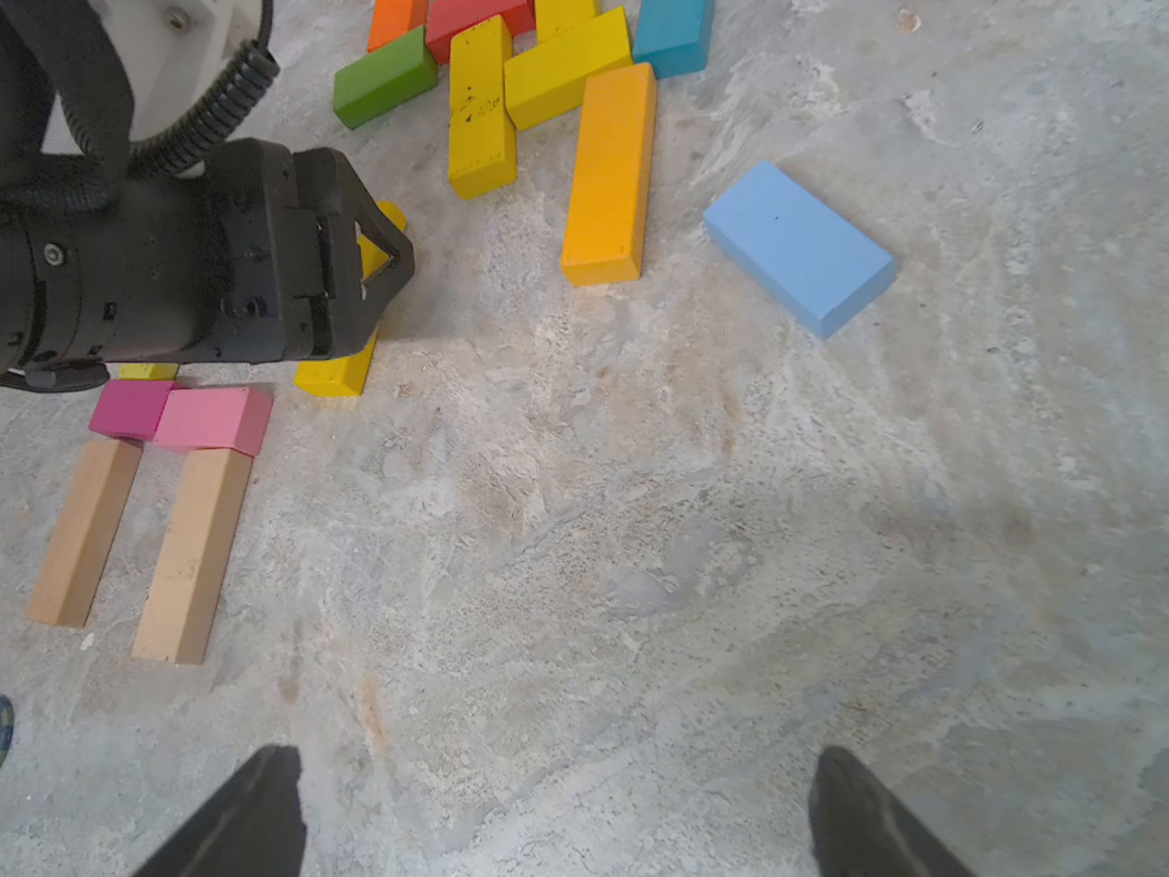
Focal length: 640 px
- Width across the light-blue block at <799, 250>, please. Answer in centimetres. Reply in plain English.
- Around 3 centimeters, I'd say.
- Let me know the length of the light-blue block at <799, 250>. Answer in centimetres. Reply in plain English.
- About 6 centimeters, I think.
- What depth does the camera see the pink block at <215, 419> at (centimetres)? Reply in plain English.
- Close to 31 centimeters.
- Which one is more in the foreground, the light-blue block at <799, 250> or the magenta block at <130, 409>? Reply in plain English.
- The light-blue block.
